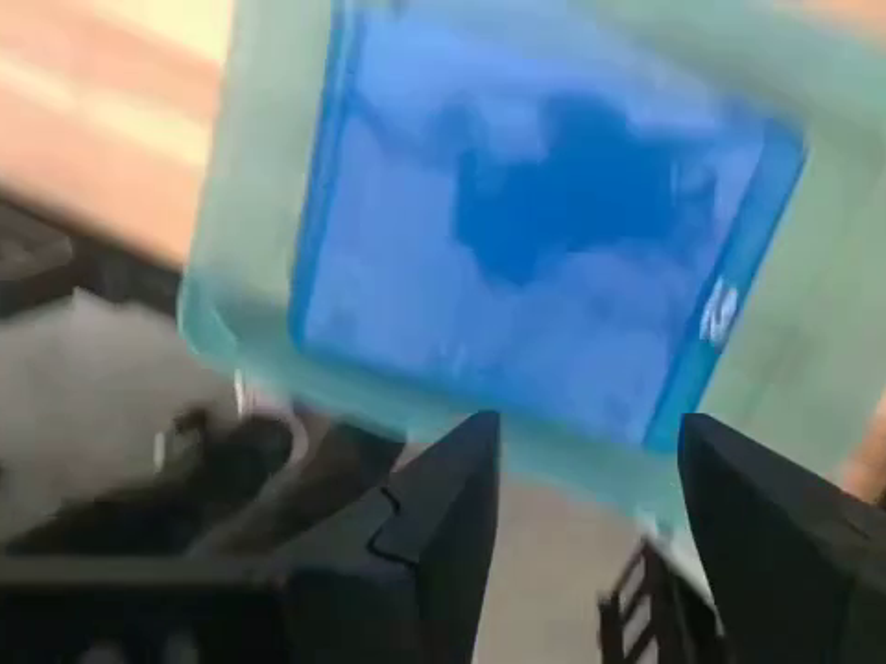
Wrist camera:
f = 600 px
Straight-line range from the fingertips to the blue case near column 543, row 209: 15 cm.
